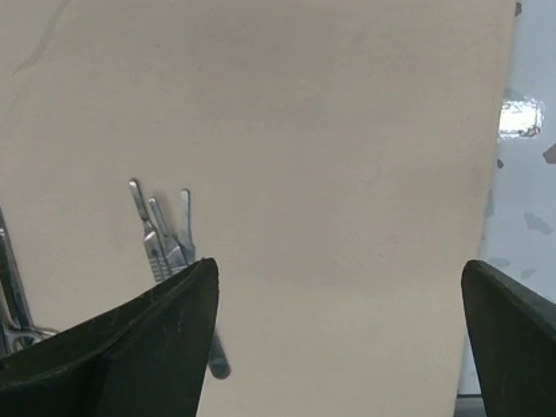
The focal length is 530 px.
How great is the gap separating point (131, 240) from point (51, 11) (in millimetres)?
120

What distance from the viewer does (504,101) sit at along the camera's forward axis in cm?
24.1

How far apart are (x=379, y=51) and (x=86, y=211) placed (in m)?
0.177

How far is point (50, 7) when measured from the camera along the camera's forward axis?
25.5 centimetres

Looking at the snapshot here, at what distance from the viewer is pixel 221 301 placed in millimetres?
310

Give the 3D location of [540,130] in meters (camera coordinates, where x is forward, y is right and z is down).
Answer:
(0.244, 0.128, -0.038)

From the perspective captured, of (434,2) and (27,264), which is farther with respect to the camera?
(27,264)

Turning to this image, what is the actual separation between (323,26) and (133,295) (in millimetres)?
186

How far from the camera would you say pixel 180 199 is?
0.941ft

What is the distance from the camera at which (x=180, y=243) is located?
0.298 meters

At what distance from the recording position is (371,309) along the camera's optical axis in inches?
11.70

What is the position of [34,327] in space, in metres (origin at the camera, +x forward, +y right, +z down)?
(0.337, -0.146, 0.072)

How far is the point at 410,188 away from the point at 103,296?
0.188 meters

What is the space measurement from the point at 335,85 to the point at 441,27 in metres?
0.055

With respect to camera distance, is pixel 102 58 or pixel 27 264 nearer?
pixel 102 58

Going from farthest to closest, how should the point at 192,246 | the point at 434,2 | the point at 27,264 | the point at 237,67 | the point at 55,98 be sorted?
1. the point at 27,264
2. the point at 192,246
3. the point at 55,98
4. the point at 237,67
5. the point at 434,2

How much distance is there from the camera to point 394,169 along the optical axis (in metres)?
0.262

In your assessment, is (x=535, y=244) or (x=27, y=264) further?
(x=27, y=264)

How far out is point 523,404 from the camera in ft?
0.311

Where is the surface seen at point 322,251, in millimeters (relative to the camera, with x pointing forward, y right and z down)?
(287, 24, 23)

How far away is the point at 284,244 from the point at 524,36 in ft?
0.519

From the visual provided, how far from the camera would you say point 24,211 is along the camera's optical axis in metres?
0.304

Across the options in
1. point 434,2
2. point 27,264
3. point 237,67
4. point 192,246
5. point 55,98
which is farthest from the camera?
point 27,264
